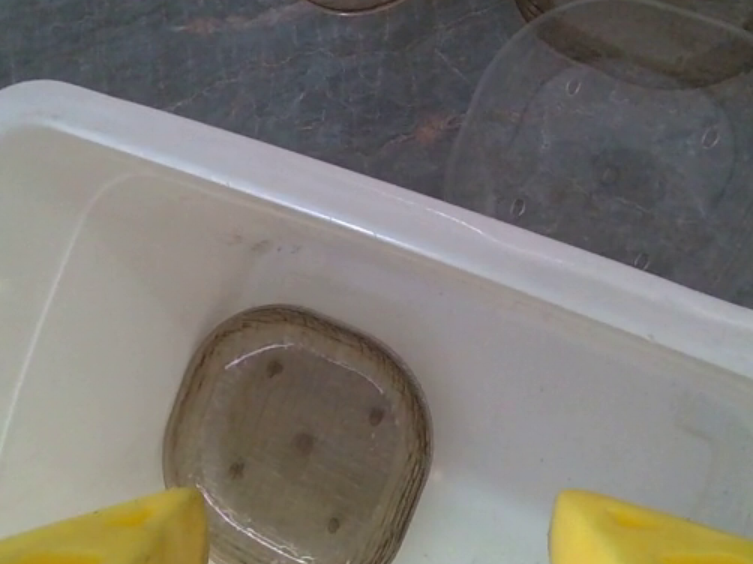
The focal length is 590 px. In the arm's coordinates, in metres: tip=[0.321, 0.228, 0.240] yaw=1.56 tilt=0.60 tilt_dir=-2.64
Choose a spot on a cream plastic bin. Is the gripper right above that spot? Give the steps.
Cream plastic bin: at (93, 230)
Where the gripper would land: (513, 389)
Offset right in the picture ≈ -0.150 m
Offset up in the picture ≈ 0.069 m
Picture right, in the arm's axes = (cos(yaw), sin(yaw)) = (cos(1.56), sin(1.56)) = (0.011, 1.000)
Picture up, in the arm's axes = (-sin(yaw), cos(yaw)) = (-1.000, 0.011)
Move = offset right × picture right + offset up × picture up = -0.150 × (0.011, 1.000) + 0.069 × (-1.000, 0.011) = (-0.071, -0.149) m
New position = tip + move = (0.321, 0.228) + (-0.071, -0.149) = (0.250, 0.079) m
Distance to move = √((-0.071)² + (-0.149)²) = 0.165 m
Lined up (within 0.02 m)? 0.165 ≥ 0.02, so no
